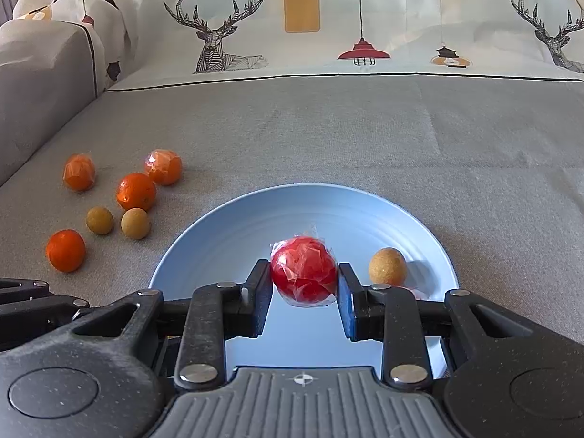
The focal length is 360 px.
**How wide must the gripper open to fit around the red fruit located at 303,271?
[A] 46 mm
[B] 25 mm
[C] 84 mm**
[B]

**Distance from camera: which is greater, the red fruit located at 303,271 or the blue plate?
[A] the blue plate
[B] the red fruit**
[A]

